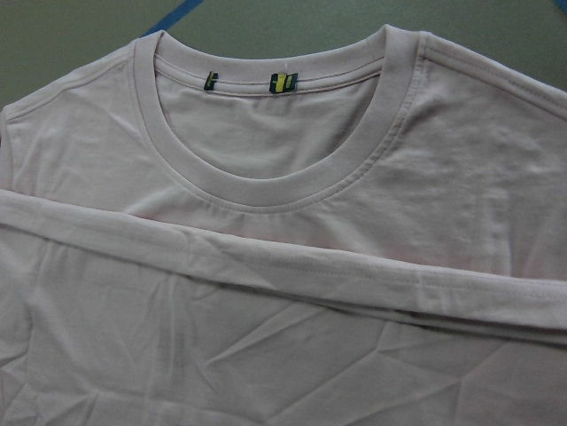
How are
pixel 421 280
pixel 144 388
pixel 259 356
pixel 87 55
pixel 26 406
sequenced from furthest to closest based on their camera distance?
pixel 87 55 > pixel 26 406 > pixel 144 388 > pixel 259 356 > pixel 421 280

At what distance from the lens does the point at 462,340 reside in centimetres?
19.3

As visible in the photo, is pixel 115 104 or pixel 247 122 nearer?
pixel 247 122

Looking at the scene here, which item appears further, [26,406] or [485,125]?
[26,406]

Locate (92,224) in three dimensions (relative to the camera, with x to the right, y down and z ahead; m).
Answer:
(-0.131, 0.009, 0.280)

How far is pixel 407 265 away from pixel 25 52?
1.119 feet

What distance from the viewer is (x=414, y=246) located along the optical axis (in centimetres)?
20.6

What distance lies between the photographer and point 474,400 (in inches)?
7.35

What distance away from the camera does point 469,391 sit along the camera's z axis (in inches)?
7.40

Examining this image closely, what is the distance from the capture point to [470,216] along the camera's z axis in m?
0.198

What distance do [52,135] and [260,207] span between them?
0.601ft

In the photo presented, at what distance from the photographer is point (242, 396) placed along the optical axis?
0.225m

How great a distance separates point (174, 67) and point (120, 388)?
0.209 meters

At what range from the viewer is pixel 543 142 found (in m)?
0.191

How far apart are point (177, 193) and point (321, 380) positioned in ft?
0.460

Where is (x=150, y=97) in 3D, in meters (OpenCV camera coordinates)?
(-0.092, -0.078, 0.279)

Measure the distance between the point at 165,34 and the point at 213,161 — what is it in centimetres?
10.0

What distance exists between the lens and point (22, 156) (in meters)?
0.316

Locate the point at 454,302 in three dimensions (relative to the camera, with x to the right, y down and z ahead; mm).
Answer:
(79, 42, 191)

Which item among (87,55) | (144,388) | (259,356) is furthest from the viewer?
(87,55)

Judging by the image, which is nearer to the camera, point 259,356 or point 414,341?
point 414,341

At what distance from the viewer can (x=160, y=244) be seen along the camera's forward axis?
10.14 inches

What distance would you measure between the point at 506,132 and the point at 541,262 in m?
0.063
